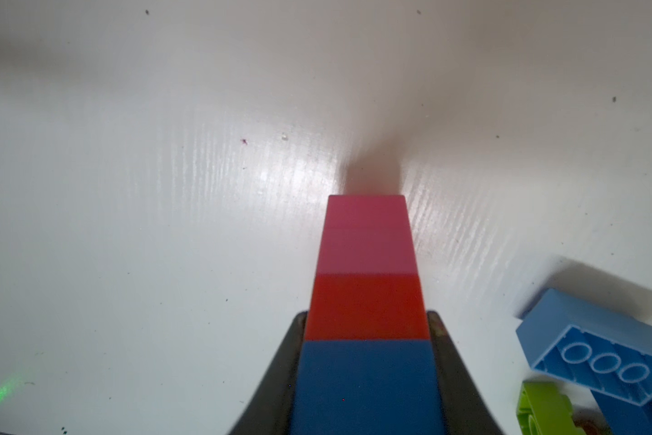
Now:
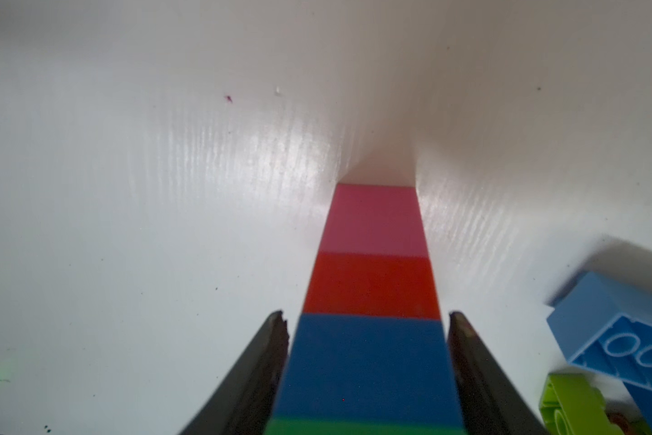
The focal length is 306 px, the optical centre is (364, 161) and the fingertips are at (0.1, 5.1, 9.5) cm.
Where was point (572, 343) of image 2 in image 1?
[535, 351]
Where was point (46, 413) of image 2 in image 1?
[64, 416]
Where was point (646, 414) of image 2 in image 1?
[607, 419]
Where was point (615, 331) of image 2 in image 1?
[570, 340]
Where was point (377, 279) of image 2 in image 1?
[371, 299]
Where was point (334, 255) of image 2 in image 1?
[331, 276]
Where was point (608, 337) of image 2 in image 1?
[564, 346]
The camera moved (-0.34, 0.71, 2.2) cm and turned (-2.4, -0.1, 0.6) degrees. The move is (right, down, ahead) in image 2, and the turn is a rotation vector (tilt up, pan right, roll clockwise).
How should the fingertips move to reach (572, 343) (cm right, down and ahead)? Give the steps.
In image 1: (535, 351)
Lens distortion: small
Without the rotation = (535, 351) rotated by (2.4, 0.1, -0.6) degrees = (533, 332)
Shift in x = 533 − 572 = -39 px
Pixels from centre = 533 − 364 = 169 px
Depth = (focal length × move right − pixels from centre × move ahead) / shift = (306 × (-0.34) − 169 × 2.2) / (-39) = (-104.04 − 371.8) / (-39) = -475.84 / (-39) = 12.2 cm
Right of the camera ≈ 8.3 cm
Down from the camera ≈ 6.8 cm
From the fingertips = (right, down, depth) − fingertips = (8.3, 6.8, 12.2) − (0.1, 5.1, 9.5) = (8.2, 1.7, 2.7) cm
Between the fingers? no
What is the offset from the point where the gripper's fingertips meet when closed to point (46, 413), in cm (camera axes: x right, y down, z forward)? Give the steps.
In image 1: (64, 416)
Lens distortion: small
Without the rotation = (64, 416) rotated by (2.4, 0.1, -0.6) degrees = (77, 398)
Shift in x = 77 − 46 = 31 px
Pixels from centre = 77 − 364 = -287 px
Depth = (focal length × move right − pixels from centre × move ahead) / shift = (306 × (-0.34) − (-287) × 2.2) / 31 = (-104.04 − (-631.4)) / 31 = 527.36 / 31 = 17.0 cm
Right of the camera ≈ -17.7 cm
Down from the camera ≈ 13.1 cm
From the fingertips = (right, down, depth) − fingertips = (-17.7, 13.1, 17.0) − (0.1, 5.1, 9.5) = (-17.8, 8.0, 7.5) cm
Between the fingers? no
